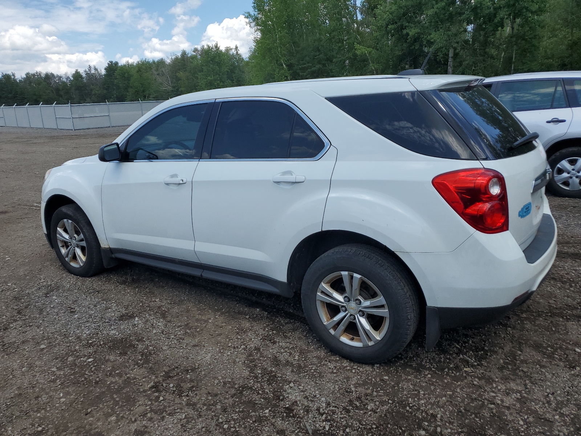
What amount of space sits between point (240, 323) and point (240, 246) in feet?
2.26

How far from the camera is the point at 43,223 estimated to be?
4836mm

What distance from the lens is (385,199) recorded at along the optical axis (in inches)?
103

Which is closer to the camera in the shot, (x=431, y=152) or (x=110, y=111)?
(x=431, y=152)

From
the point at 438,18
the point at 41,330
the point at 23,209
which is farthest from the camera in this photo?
the point at 438,18

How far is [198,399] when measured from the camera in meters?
2.68

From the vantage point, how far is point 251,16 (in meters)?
47.0

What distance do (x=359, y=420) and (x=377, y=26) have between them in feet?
110

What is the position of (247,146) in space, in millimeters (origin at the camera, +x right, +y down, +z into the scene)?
(-311, -514, 3305)

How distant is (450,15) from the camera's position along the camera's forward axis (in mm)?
27812

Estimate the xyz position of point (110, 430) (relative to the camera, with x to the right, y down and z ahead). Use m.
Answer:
(-0.96, 1.14, 2.45)

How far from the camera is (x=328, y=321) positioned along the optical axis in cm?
300

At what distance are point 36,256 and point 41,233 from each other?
3.79 ft

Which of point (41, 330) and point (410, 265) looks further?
point (41, 330)

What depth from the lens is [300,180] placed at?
2.93 meters

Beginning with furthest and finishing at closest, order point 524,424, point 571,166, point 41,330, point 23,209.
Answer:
1. point 23,209
2. point 571,166
3. point 41,330
4. point 524,424

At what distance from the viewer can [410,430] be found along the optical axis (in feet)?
7.76

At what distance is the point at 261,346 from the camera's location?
3.24m

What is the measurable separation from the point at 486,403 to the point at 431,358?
50 centimetres

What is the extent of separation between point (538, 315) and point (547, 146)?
419 cm

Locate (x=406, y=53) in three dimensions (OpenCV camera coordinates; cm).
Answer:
(841, -1185, 3303)

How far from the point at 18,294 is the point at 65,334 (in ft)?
3.86

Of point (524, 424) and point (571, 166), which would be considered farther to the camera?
point (571, 166)
